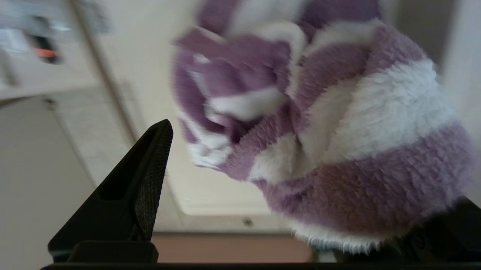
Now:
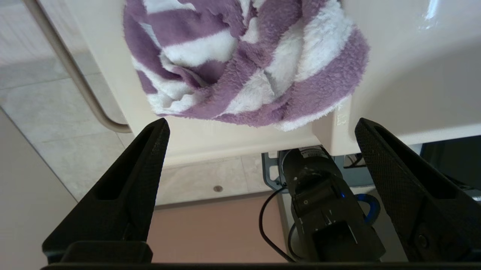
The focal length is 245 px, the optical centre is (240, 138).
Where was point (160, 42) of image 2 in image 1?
[210, 93]
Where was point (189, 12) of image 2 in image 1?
[242, 64]
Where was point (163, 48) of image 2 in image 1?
[211, 98]
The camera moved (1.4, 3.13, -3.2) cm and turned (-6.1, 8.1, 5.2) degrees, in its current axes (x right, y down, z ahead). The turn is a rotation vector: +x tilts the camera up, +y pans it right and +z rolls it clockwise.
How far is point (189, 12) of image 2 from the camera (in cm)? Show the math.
In image 1: (242, 64)
Lens distortion: small
With the camera's turn undone = (242, 64) rotated by (6.1, -8.1, -5.2) degrees = (198, 35)
Parallax in y = 35 - 12 = 23 px
Pixels from centre = 35 - 138 = -103 px
Depth = (focal length * move down - pixels from centre * move ahead) / parallax = (245 * 3.13 - (-103) * (-3.2)) / 23 = (766.85 - 329.6) / 23 = 437.25 / 23 = 19.0 cm
